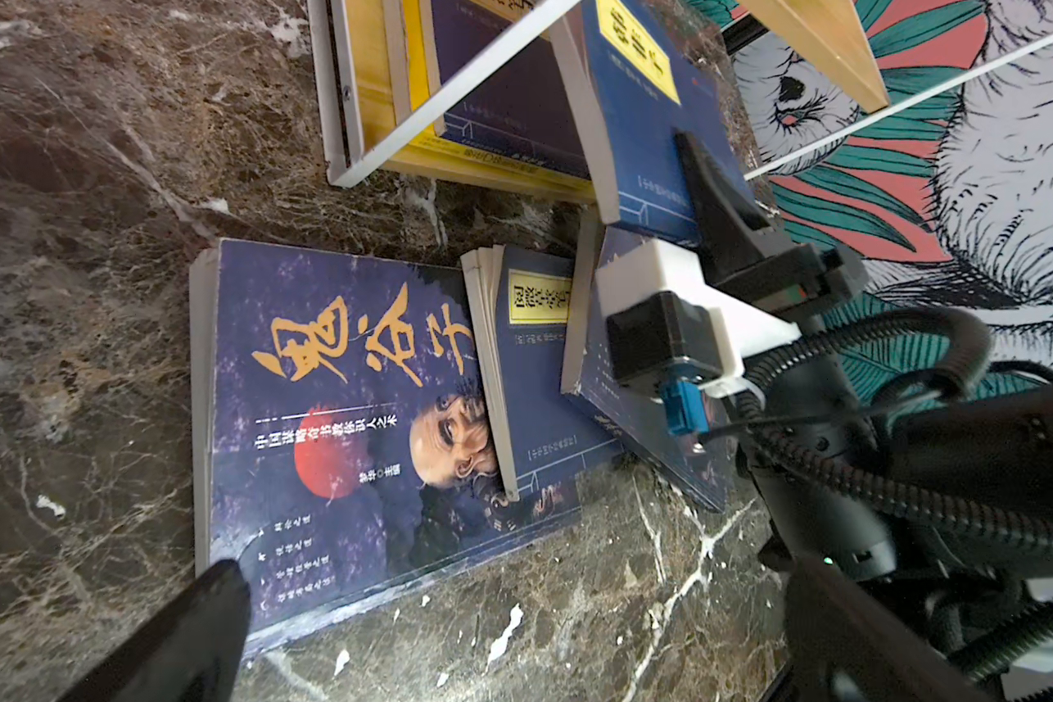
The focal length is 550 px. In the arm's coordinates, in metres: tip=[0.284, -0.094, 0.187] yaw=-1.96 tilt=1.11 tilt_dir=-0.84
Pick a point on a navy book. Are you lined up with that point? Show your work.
Navy book: pixel (351, 495)
Going straight down, the gripper lands at: (204, 583)
Offset right in the picture ≈ 0.049 m
Offset up in the picture ≈ 0.032 m
Picture right, in the arm's axes = (cos(yaw), sin(yaw)) = (cos(-1.96), sin(-1.96)) = (-0.379, -0.925)
Picture up, in the arm's axes = (-sin(yaw), cos(yaw)) = (0.925, -0.379)
Move = offset right × picture right + offset up × picture up = 0.049 × (-0.379, -0.925) + 0.032 × (0.925, -0.379) = (0.011, -0.057) m
Target = tip + move = (0.284, -0.094) + (0.011, -0.057) = (0.295, -0.151) m
Distance to move = √(0.011² + (-0.057)²) = 0.058 m
Lined up (within 0.02 m)? 0.058 ≥ 0.02, so no
